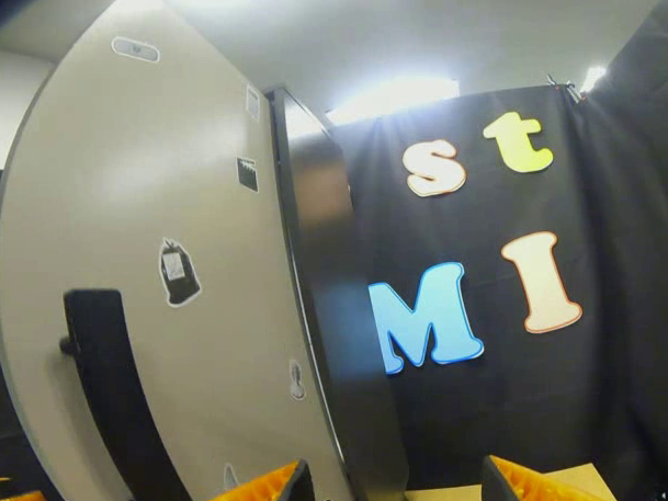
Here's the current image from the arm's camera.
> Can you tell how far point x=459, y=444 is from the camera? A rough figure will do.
around 74cm
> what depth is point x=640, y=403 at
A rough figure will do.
around 56cm
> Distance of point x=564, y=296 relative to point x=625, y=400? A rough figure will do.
around 38cm
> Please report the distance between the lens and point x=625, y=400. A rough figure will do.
around 61cm
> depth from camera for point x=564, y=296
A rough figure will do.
around 79cm
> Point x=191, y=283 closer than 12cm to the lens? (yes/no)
no
